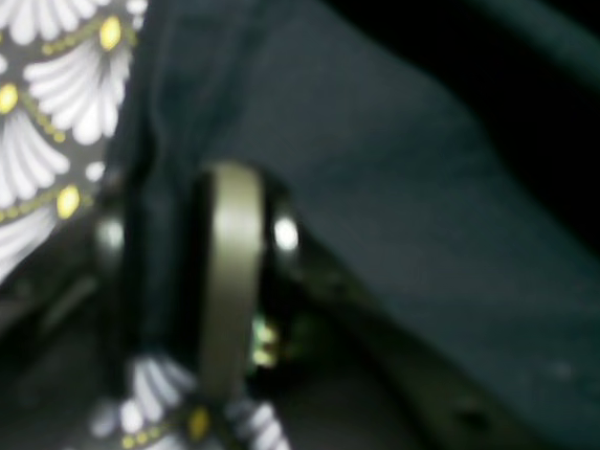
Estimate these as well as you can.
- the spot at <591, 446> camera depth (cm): 12
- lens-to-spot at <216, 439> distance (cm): 12
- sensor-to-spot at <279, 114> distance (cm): 13
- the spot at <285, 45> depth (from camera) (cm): 13
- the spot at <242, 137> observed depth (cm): 12
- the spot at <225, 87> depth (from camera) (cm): 12
